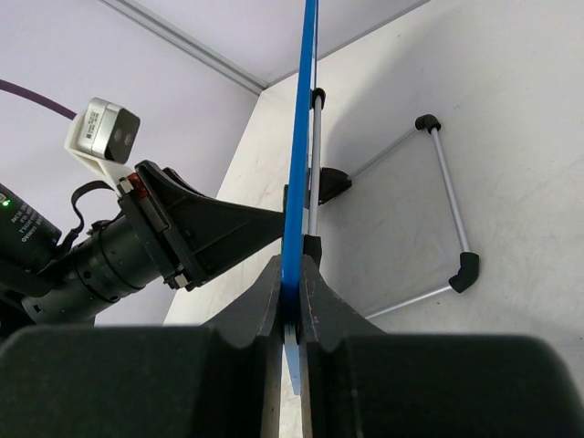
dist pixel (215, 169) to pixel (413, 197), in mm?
Just about 619 mm.
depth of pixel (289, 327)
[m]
Somewhere near 0.107 m.
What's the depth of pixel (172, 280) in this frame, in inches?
Somewhere near 10.2 in.
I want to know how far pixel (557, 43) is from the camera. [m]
Its depth is about 0.233 m.
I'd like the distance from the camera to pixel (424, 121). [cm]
Depth: 30.3 cm.
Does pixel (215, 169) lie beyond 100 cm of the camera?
No.
